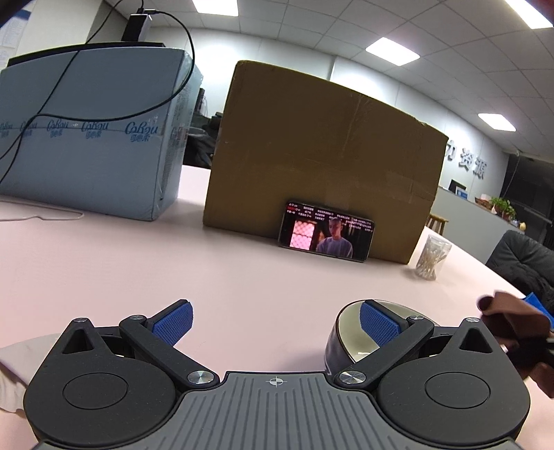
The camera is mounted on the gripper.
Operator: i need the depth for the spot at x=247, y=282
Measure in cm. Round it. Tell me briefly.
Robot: Depth: 32cm.
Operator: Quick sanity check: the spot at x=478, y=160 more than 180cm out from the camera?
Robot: Yep.
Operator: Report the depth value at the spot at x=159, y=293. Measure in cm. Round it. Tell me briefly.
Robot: Depth: 25cm.
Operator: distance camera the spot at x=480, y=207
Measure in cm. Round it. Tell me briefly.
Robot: About 295cm.
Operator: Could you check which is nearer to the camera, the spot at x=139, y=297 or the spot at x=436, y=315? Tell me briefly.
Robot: The spot at x=139, y=297 is closer to the camera.
